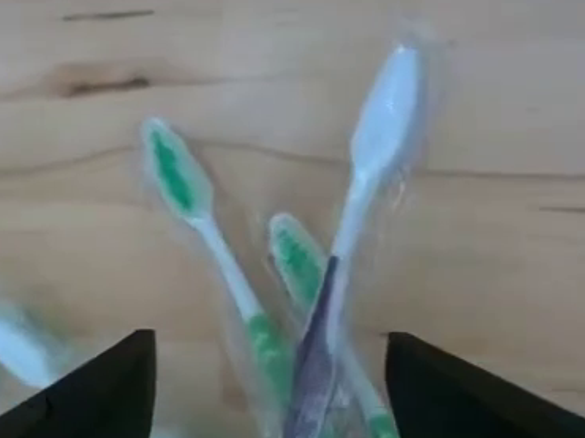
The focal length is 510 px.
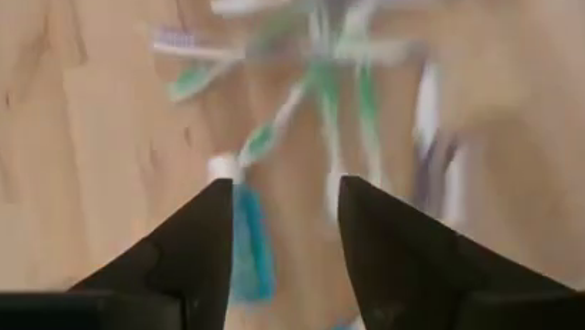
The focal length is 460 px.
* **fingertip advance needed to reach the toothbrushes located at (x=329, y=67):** 8.8 in
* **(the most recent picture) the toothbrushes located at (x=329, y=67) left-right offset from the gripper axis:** Right by 1.8 in
